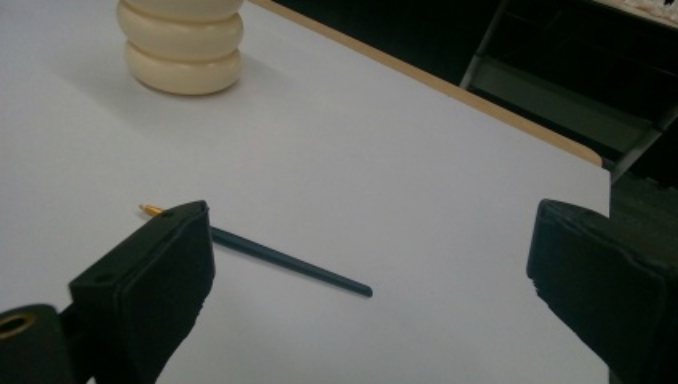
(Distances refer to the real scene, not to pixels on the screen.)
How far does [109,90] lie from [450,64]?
6.884ft

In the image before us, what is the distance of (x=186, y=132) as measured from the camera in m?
0.282

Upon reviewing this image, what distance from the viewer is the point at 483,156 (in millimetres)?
362

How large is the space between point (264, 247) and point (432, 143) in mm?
219

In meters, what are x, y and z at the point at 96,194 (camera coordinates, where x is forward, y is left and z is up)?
(0.217, 0.152, -0.002)

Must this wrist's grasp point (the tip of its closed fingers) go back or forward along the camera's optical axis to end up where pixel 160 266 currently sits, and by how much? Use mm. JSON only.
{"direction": "back", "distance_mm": 45}

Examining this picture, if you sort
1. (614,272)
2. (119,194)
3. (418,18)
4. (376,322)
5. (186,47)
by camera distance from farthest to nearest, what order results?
1. (418,18)
2. (186,47)
3. (119,194)
4. (376,322)
5. (614,272)

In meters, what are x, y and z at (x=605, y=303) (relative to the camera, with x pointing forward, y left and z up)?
(0.067, -0.052, -0.022)

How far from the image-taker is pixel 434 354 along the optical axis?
0.191 meters

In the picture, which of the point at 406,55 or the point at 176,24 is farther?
the point at 406,55

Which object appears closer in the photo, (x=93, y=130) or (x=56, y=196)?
(x=56, y=196)

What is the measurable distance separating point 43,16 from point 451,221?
0.470 metres

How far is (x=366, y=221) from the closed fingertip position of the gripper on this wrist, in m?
0.142

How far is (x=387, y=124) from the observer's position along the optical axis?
364mm

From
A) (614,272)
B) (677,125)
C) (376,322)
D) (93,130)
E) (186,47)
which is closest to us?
(614,272)

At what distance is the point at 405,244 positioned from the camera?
246 mm

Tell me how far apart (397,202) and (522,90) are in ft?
5.568

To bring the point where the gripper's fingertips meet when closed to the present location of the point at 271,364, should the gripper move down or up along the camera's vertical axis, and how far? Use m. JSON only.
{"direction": "down", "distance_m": 0.077}

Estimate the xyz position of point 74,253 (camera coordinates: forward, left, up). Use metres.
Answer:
(0.185, 0.142, -0.033)

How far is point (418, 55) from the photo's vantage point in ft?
7.043

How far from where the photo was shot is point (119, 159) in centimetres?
24.3

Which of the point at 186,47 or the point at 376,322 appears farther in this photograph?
the point at 186,47

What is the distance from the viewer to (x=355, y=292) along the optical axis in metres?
0.208

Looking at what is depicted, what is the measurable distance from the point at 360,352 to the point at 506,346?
0.091 m

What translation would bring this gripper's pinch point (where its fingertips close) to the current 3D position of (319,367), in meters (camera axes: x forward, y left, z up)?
(0.059, 0.018, -0.080)

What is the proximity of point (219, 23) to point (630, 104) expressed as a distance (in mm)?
1915

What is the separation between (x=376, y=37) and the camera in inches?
78.64
